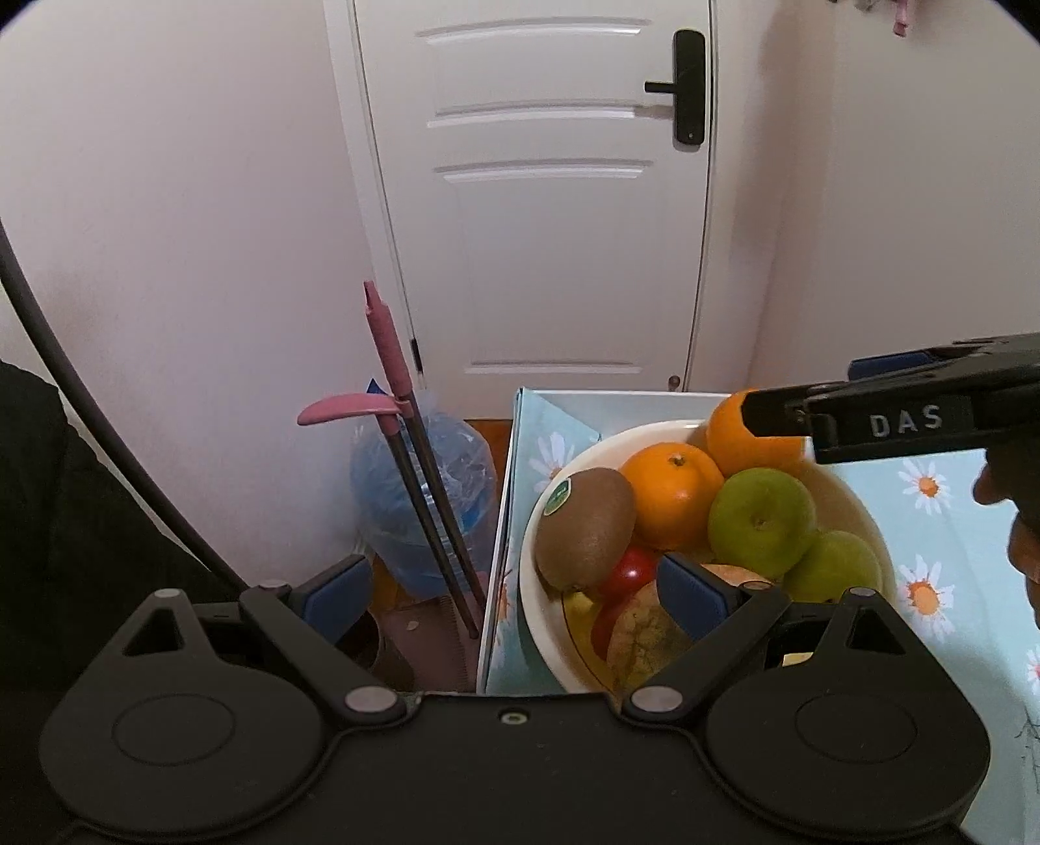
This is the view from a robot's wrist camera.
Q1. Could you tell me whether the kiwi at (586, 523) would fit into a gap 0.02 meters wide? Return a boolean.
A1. false

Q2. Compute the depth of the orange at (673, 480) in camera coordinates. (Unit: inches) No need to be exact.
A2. 9 inches

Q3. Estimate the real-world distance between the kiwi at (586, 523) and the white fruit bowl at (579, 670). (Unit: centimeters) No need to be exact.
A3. 6 centimeters

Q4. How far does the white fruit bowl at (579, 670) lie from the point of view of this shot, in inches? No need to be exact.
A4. 7 inches

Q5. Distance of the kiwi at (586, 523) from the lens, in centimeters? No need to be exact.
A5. 21 centimeters

